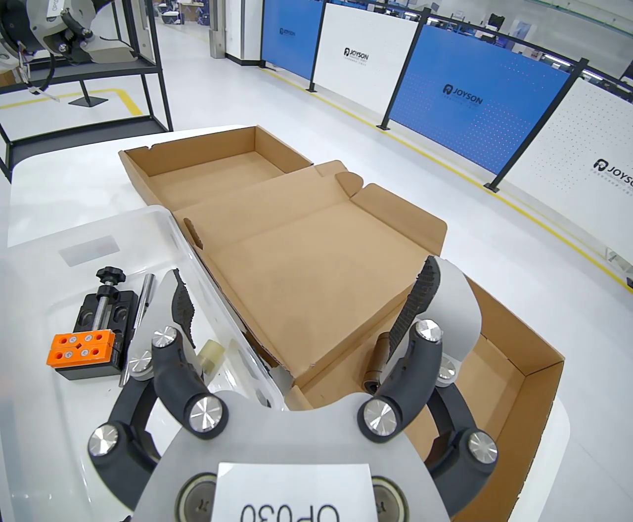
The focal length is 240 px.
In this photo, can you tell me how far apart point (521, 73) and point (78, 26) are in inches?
118.49

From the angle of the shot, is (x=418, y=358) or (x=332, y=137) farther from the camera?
(x=332, y=137)

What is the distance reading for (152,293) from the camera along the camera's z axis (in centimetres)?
34.0

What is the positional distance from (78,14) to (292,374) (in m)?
0.453

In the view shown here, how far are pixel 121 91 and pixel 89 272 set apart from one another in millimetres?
3508

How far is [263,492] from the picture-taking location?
4.9 cm

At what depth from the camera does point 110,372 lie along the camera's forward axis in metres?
0.264

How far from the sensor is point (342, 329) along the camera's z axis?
0.920 ft

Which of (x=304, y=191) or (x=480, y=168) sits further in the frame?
(x=480, y=168)

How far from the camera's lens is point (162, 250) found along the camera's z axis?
1.197 feet

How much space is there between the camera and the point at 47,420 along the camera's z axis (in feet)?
0.767

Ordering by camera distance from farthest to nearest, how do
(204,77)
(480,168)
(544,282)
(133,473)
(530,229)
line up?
1. (204,77)
2. (480,168)
3. (530,229)
4. (544,282)
5. (133,473)

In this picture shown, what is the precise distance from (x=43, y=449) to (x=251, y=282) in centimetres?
26.0

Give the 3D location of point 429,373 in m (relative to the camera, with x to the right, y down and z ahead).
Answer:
(0.036, 0.032, 0.065)

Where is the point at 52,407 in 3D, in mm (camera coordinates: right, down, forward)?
(-256, 155, 241)

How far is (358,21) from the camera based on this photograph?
2.633 meters

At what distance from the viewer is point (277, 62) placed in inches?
150.70

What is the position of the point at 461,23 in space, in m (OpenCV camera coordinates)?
(1.645, -2.343, 2.103)

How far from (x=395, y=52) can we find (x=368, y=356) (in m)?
3.429

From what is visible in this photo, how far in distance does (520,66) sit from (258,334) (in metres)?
3.044

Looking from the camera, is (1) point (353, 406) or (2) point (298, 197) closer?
(1) point (353, 406)

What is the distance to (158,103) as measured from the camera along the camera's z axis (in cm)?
231.6

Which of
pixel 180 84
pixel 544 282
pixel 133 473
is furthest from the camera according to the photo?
pixel 180 84
